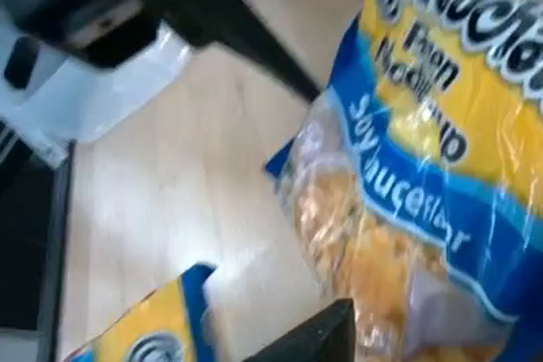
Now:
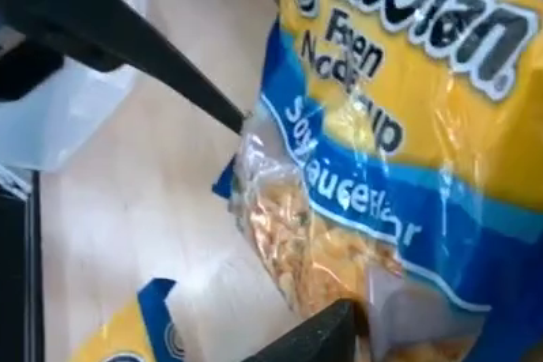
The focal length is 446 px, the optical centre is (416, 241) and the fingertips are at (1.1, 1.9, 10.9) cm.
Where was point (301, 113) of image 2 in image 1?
[365, 112]
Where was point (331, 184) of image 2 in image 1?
[387, 183]
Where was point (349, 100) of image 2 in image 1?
[418, 107]
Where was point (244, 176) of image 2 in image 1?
[298, 161]
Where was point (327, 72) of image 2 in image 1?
[399, 78]
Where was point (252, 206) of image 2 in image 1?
[301, 191]
